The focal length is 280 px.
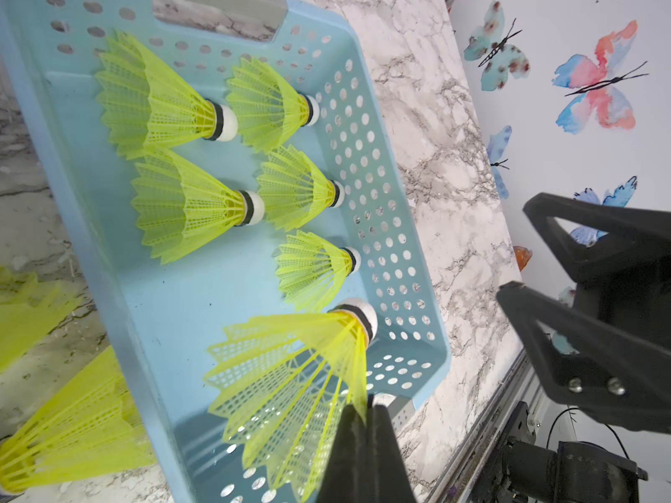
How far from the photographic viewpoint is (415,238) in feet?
0.806

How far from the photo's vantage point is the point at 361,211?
0.282 m

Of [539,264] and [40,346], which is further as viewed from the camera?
[539,264]

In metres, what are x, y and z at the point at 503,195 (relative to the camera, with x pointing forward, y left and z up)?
(0.602, -0.377, 0.116)

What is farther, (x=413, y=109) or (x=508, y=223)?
(x=508, y=223)

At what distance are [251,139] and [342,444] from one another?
0.237 m

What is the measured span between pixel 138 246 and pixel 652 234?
30.3 centimetres

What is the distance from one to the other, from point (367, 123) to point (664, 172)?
0.523 metres

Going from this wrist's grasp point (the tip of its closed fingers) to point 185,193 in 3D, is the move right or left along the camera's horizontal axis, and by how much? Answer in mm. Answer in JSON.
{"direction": "left", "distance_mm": 93}

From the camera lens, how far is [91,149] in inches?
7.73

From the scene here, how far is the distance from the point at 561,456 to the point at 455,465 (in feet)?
0.441

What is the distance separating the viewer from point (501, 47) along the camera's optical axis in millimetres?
545

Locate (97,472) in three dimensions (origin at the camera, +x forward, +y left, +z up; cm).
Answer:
(14.8, 11.7, -10.2)

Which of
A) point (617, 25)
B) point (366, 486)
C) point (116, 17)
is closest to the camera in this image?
point (366, 486)

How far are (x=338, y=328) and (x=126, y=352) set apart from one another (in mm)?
88

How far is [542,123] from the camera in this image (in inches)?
20.49

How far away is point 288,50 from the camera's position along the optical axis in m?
0.232

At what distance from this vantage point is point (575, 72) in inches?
18.39

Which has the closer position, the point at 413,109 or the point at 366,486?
the point at 366,486

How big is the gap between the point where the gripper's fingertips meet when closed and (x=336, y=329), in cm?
3.9

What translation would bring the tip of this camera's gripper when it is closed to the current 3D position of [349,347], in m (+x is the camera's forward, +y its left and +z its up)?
(0.028, 0.002, 0.013)

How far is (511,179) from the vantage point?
0.583 meters

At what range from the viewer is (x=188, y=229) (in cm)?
17.4

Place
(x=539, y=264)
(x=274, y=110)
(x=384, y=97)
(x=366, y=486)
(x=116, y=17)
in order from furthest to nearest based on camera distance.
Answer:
(x=539, y=264), (x=384, y=97), (x=274, y=110), (x=116, y=17), (x=366, y=486)

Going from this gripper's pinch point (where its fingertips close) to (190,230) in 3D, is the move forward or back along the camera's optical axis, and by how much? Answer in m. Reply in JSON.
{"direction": "forward", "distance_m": 0.081}

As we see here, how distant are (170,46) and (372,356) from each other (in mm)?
287

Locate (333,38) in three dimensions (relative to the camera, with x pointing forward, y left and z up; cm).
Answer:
(23.8, 0.1, 16.6)
